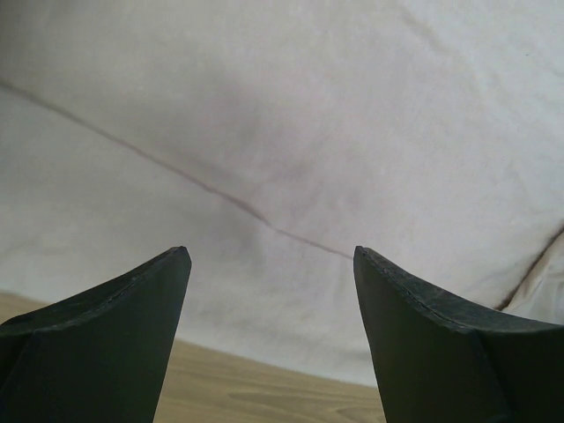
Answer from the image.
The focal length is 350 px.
Prompt: Camera-to-pixel (278, 364) range? No need to be exact.
Response: approximately 255mm

Prompt: quick q: pixel (425, 267) farther from cam than pixel (241, 73)? Reply YES or NO.
Response: YES

Prompt: what is distance of pixel (515, 99) to the camera
No need to be exact.
Response: approximately 242mm

Prompt: What's the length of the vector from pixel (278, 364) to pixel (486, 32)? No need to be exact.
Response: approximately 268mm

